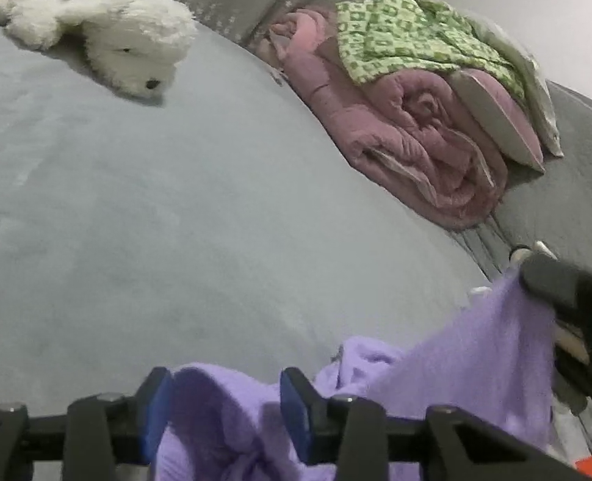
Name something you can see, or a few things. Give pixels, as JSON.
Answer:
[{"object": "purple garment", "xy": [229, 443]}]

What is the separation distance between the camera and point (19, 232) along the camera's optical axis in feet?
0.69

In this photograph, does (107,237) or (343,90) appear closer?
(107,237)

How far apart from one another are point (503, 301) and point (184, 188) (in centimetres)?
28.9

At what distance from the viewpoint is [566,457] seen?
0.59 m

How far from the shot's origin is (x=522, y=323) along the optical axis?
16.4cm

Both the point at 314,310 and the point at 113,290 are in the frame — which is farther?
the point at 314,310

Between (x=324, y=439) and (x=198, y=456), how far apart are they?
94mm

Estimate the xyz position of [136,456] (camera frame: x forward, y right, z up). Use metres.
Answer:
(0.084, -0.033, -0.045)

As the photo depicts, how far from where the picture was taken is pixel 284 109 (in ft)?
3.25

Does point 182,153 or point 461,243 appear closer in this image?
point 182,153

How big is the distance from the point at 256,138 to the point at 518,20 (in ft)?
5.54

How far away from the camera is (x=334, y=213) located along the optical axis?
2.070 ft

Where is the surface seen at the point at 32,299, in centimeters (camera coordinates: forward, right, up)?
(18.8, -12.3, -2.7)

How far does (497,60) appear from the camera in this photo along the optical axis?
1046 mm

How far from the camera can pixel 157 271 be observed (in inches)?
10.75

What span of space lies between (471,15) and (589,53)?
593 millimetres

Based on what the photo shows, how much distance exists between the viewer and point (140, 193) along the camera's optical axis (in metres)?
0.33
